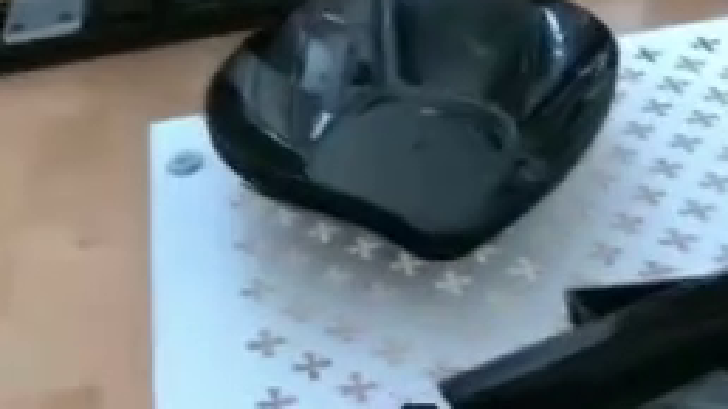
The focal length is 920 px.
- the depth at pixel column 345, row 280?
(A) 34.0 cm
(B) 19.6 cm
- (B)
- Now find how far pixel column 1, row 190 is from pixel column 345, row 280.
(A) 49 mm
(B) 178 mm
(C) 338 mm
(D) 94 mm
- (C)
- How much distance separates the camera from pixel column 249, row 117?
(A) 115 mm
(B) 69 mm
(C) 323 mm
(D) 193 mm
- (D)
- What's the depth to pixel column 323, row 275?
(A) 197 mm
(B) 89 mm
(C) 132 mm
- (A)
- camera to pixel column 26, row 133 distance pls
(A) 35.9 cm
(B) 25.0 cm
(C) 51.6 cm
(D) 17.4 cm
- (C)
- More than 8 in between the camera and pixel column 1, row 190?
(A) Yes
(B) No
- (A)
